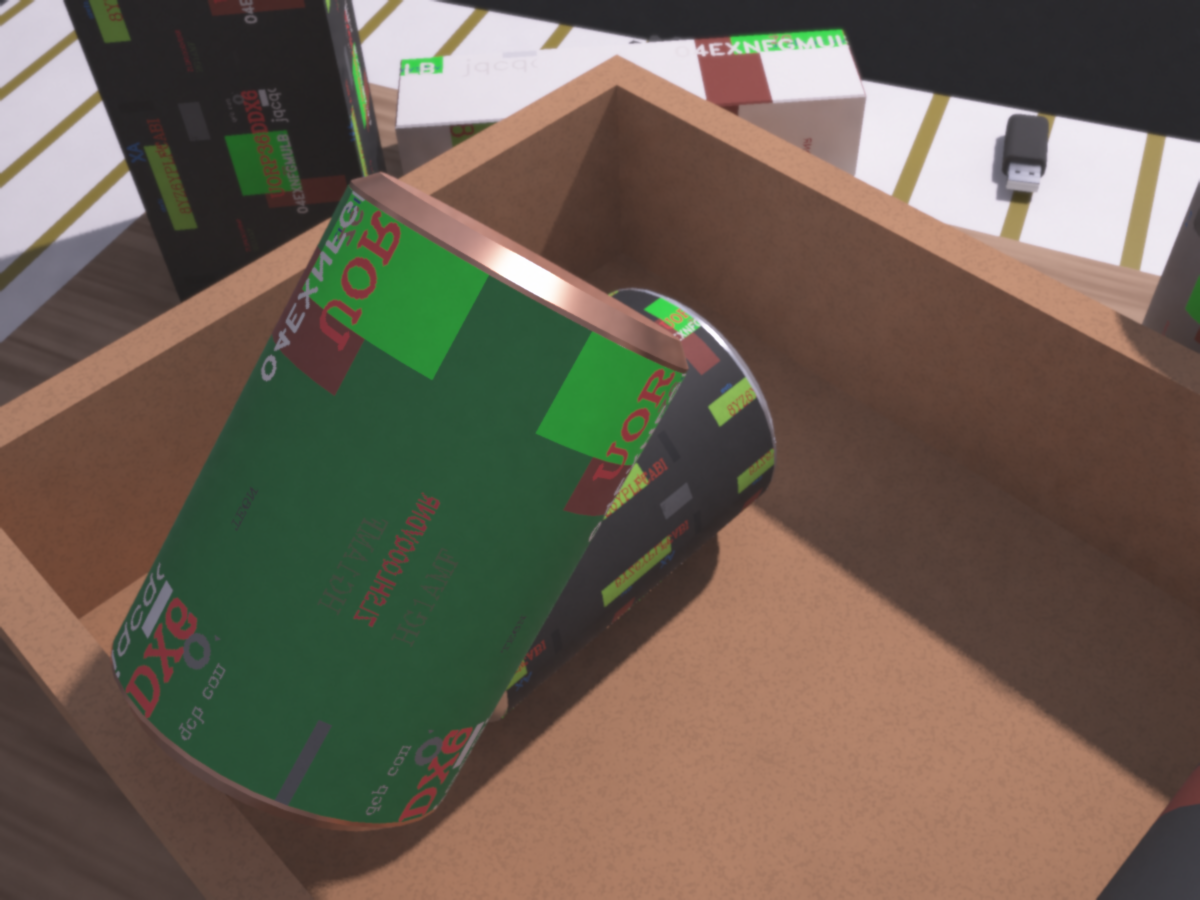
[INFO] camera depth of the USB stick near x=1025, y=151: 487 millimeters.
[INFO] the can near x=388, y=514 z distance from camera: 211 millimeters.
[INFO] extra depth of the spot at x=43, y=371 over the spot at x=785, y=522: 60 millimeters.
[INFO] the spot at x=1030, y=765 behind the spot at x=469, y=463 (depth): 114 millimeters.
